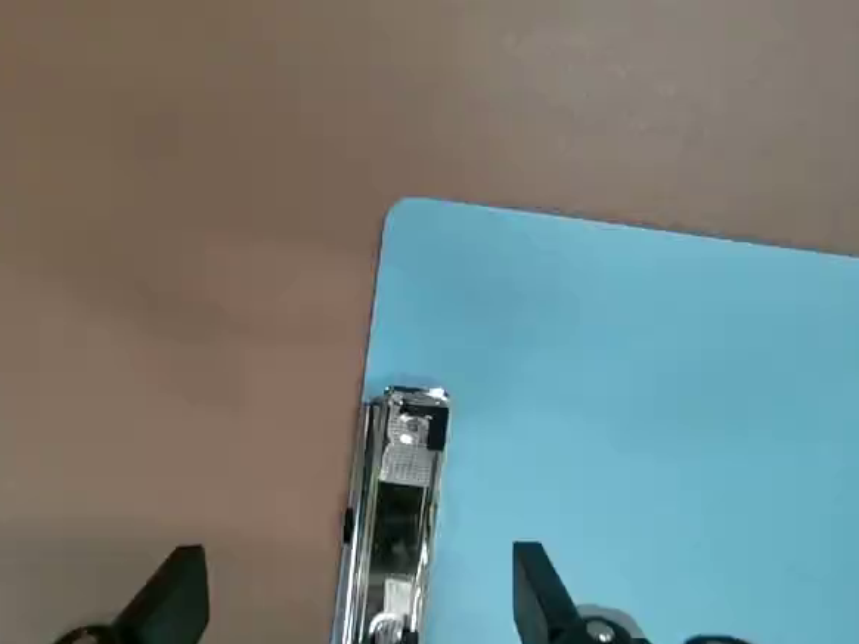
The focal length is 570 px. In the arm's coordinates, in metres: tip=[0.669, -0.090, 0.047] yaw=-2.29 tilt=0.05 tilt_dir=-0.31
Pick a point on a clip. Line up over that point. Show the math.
Clip: at (399, 531)
Spot straight below the gripper: (372, 507)
Error right in the picture ~ 0.009 m
Error up in the picture ~ -0.008 m
Picture right, in the arm's axes = (cos(yaw), sin(yaw)) = (cos(-2.29), sin(-2.29)) = (-0.659, -0.752)
Picture up, in the arm's axes = (-sin(yaw), cos(yaw)) = (0.752, -0.659)
Move = error right * picture right + error up * picture up = 0.009 * (-0.659, -0.752) + (-0.008) * (0.752, -0.659) = (-0.012, -0.001) m
New position = tip + move = (0.669, -0.090) + (-0.012, -0.001) = (0.657, -0.091) m
Length of the move = sqrt((-0.012)**2 + (-0.001)**2) = 0.012 m
Lined up before the move (within 0.02 m)? 0.012 < 0.02, so yes
